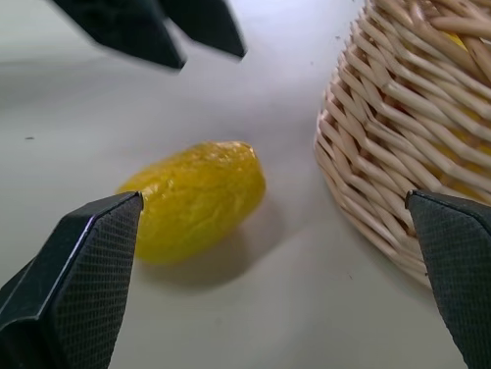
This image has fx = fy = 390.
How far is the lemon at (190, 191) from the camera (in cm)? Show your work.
Real size ≈ 4.1 cm
Edge pixels: (174, 155), (213, 243)
Size in the image = √((213 − 174)² + (243 − 155)²) = 96 px
Depth = focal length × real size ÷ size in the image = 390 × 4.1 ÷ 96 = 16.7 cm
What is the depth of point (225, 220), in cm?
15.7
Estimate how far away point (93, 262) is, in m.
0.070
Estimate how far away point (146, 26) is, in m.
0.126
